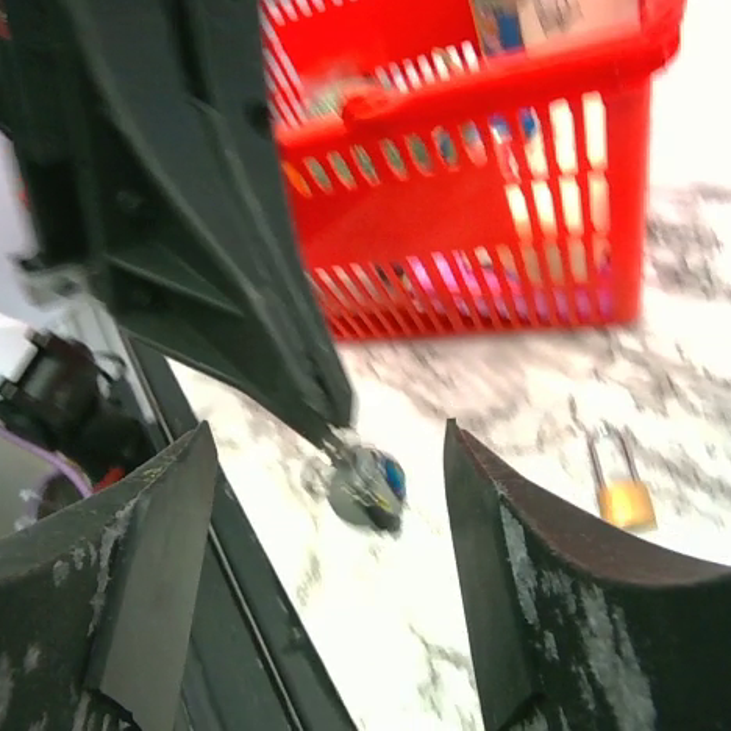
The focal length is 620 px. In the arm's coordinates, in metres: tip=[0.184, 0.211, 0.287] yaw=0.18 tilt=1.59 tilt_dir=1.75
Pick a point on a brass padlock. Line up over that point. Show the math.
Brass padlock: pixel (622, 497)
Going straight down, the gripper lands at: (534, 691)
Offset right in the image ≈ 0.075 m
Offset up in the image ≈ 0.095 m
Image right, in the arm's axes = (cos(yaw), sin(yaw)) = (cos(0.18), sin(0.18)) = (0.984, 0.179)
Image up, in the arm's axes = (-sin(yaw), cos(yaw)) = (-0.179, 0.984)
Move = offset right * image right + offset up * image up = 0.075 * (0.984, 0.179) + 0.095 * (-0.179, 0.984) = (0.057, 0.107) m
Goal = tip + move = (0.184, 0.211) + (0.057, 0.107) = (0.241, 0.318) m
Length of the move = sqrt(0.057^2 + 0.107^2) = 0.121 m
Lined up before moving (within 0.02 m)? 0.121 >= 0.02, so no
